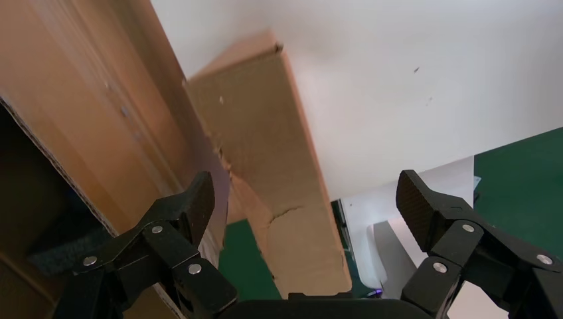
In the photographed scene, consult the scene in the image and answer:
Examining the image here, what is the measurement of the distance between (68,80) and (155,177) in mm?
120

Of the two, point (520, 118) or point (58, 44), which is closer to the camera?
point (58, 44)

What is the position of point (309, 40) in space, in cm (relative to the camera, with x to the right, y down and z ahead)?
(3.7, -16.7, 39.3)

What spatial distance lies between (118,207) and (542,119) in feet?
2.10

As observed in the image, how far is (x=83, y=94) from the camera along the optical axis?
9.71 inches

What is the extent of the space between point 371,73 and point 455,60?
12.8 centimetres

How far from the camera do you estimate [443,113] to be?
46.9 centimetres

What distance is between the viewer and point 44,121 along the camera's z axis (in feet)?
0.65

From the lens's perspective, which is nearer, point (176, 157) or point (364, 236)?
point (176, 157)

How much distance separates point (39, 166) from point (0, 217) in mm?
107

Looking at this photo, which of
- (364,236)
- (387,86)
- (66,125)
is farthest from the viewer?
(364,236)

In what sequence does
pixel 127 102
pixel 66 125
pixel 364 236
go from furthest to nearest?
pixel 364 236
pixel 127 102
pixel 66 125

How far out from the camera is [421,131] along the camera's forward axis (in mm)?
482

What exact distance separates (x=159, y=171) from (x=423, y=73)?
0.39m

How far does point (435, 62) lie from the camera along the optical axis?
1.397 ft

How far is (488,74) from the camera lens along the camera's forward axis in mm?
441

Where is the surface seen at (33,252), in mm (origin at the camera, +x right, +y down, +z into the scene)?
(-369, 133, 424)

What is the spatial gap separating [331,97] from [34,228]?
0.51 m

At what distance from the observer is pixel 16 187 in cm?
44.4

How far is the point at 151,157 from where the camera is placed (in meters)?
0.32

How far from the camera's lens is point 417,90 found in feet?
1.46

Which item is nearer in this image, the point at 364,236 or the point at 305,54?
the point at 305,54

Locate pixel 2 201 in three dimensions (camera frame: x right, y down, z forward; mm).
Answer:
(-409, 57, 419)
